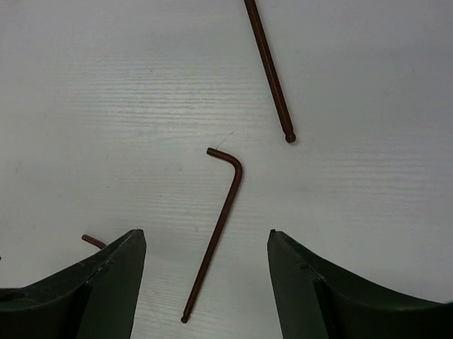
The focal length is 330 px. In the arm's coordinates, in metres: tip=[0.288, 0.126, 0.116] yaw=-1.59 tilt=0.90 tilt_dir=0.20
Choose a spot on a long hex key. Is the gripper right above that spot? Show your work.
Long hex key: pixel (211, 152)
Going straight down, the gripper lands at: (245, 219)
Error right in the image: about -0.024 m
Error up in the image: about 0.054 m
Image right, in the arm's axes = (cos(yaw), sin(yaw)) = (cos(-1.59), sin(-1.59)) = (-0.019, -1.000)
Image up, in the arm's axes = (-sin(yaw), cos(yaw)) = (1.000, -0.019)
Move = error right * image right + error up * image up = -0.024 * (-0.019, -1.000) + 0.054 * (1.000, -0.019) = (0.054, 0.023) m
Goal = tip + move = (0.288, 0.126) + (0.054, 0.023) = (0.342, 0.149) m
Length of the move = sqrt(0.054^2 + 0.023^2) = 0.059 m
Lined up (within 0.02 m)? 0.059 >= 0.02, so no
